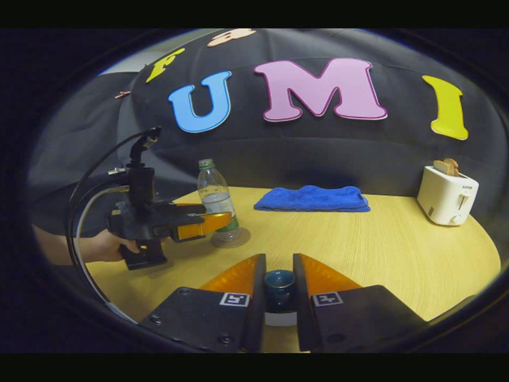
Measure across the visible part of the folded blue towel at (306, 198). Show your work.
Actual size ≈ 34.8 cm
Edges: (261, 198), (366, 198)
Size in pixels = 366 - 261 = 105 px
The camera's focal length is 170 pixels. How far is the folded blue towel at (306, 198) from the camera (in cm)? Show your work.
Depth = focal length * actual size / size in pixels = 170 * 34.8 / 105 = 56.3 cm
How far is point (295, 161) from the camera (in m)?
0.592
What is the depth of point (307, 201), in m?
0.528
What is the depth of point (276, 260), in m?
0.316
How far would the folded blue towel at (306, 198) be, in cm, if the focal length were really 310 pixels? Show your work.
Depth = focal length * actual size / size in pixels = 310 * 34.8 / 105 = 102.7 cm
